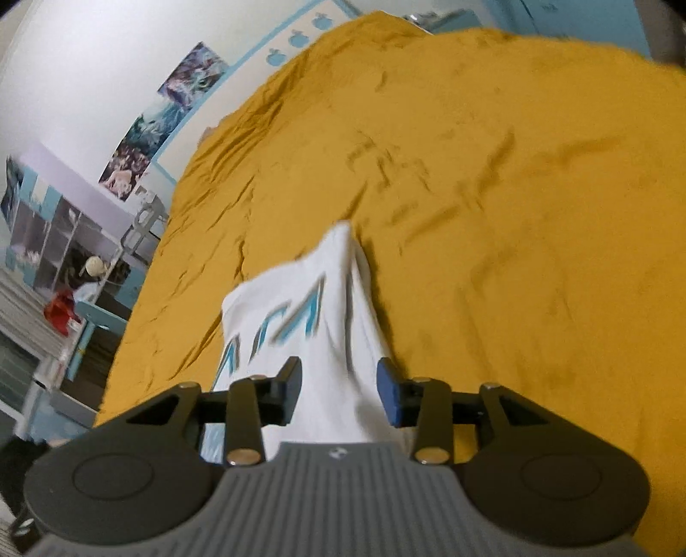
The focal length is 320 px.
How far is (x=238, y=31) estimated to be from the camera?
4.412 feet

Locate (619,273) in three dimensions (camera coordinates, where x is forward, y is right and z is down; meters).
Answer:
(0.135, 0.159, -0.010)

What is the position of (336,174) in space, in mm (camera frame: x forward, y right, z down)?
(508, -12, -191)

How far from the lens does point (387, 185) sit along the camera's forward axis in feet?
1.267

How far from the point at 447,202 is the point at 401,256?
0.233 ft

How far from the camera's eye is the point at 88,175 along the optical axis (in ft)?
5.962

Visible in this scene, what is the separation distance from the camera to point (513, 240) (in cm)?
21.2

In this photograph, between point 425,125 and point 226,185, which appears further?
point 226,185

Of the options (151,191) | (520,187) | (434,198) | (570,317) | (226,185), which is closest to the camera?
(570,317)

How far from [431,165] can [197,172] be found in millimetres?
1594

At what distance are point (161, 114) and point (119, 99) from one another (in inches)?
15.15

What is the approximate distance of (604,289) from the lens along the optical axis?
0.457ft

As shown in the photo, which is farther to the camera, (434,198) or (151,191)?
(151,191)

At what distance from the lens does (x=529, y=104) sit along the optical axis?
263 mm

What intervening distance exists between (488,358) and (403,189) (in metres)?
0.237

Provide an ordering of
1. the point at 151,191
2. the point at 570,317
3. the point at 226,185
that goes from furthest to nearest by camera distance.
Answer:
the point at 151,191 > the point at 226,185 > the point at 570,317

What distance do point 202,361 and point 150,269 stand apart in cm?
118.4

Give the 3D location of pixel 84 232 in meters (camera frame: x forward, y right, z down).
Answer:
(1.984, -2.131, -0.480)

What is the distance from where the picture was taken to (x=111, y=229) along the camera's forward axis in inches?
76.11

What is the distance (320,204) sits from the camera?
0.484 metres

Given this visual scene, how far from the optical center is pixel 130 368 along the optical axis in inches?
31.37

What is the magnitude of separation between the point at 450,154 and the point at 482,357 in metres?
0.245
